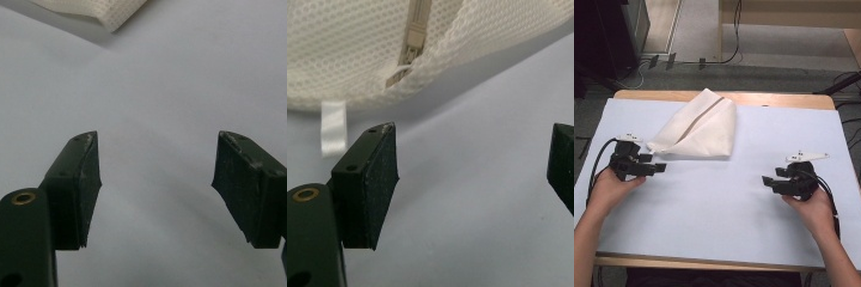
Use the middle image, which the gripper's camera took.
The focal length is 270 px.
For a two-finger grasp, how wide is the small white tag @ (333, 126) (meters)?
0.013 m

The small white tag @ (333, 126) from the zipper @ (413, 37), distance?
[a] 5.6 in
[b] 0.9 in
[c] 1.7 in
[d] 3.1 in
d

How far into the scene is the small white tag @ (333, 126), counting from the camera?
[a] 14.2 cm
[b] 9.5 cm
a

